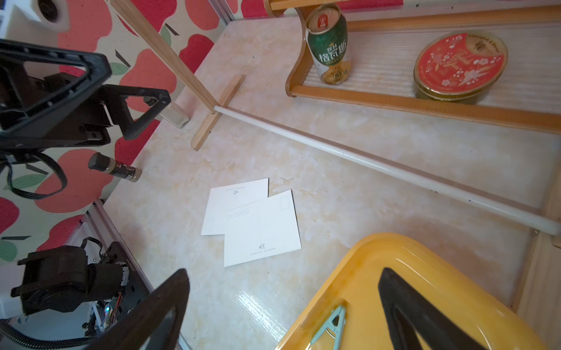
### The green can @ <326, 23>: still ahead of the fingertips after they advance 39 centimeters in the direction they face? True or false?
false

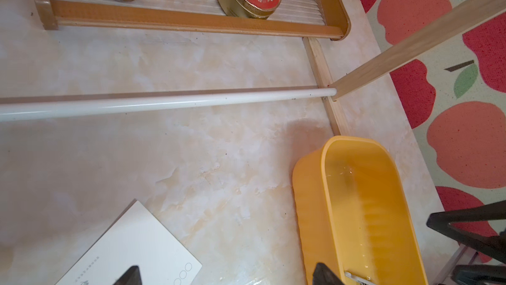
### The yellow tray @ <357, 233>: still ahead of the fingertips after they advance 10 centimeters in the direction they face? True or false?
true

